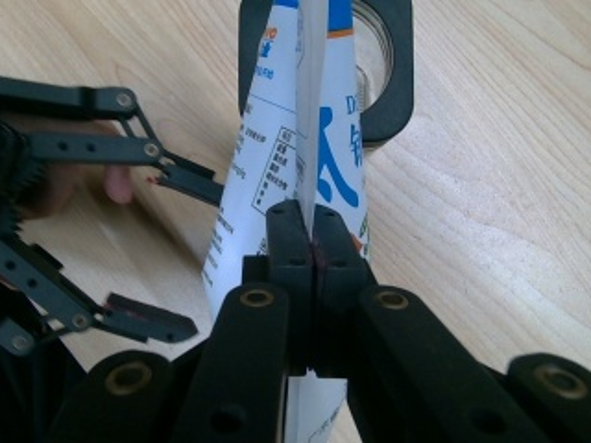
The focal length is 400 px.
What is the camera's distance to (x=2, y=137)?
0.453 feet

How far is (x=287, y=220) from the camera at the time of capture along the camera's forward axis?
104 mm

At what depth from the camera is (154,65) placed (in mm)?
250

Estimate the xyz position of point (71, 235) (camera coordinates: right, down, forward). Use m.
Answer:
(-0.144, 0.009, 0.247)

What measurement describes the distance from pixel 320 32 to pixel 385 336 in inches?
2.57

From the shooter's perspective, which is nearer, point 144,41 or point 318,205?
point 318,205

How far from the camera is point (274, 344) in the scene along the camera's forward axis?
61mm

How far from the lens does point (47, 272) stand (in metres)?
0.152

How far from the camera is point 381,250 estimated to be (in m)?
0.249

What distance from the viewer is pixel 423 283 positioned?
0.817 ft

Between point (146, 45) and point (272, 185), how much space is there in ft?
0.582

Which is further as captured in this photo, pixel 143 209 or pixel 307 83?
pixel 143 209

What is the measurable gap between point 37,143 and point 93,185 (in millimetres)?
108

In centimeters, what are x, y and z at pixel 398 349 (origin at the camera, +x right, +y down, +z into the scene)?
(1.5, 1.9, 6.1)

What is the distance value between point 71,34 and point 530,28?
29.0 centimetres

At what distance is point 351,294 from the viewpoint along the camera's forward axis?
80mm

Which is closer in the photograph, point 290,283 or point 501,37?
point 290,283
